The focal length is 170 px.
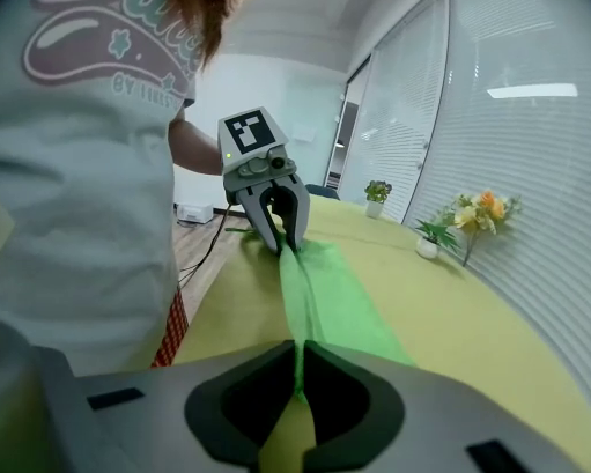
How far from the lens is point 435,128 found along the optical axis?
571 millimetres

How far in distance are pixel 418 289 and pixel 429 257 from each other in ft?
0.624

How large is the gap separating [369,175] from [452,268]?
939 millimetres

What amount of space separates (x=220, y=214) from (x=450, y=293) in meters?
2.859

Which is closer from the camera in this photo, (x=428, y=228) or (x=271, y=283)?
(x=271, y=283)

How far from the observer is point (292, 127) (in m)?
2.314

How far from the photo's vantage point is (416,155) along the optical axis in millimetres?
678

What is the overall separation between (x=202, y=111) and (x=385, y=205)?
2790 mm

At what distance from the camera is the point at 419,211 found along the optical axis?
0.647 meters

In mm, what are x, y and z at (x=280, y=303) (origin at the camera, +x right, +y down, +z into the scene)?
(-15, 67, 164)

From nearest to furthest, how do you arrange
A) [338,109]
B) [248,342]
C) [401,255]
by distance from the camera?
[248,342]
[401,255]
[338,109]

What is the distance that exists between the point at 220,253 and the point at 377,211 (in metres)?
1.504

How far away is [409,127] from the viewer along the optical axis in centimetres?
74.2

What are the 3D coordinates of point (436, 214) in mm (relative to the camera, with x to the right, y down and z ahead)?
(462, -83, 483)

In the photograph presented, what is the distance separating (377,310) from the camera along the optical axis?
174mm

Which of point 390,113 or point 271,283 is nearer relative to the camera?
point 271,283

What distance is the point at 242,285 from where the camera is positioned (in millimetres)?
180

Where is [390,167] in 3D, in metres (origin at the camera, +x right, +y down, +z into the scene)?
(0.530, -0.402, 0.894)

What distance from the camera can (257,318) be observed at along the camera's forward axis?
0.142 m

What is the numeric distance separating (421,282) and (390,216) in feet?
2.160

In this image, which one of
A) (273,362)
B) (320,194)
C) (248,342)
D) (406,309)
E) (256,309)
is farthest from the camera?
(320,194)

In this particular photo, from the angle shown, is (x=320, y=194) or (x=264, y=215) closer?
(x=264, y=215)

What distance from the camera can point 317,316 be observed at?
143mm
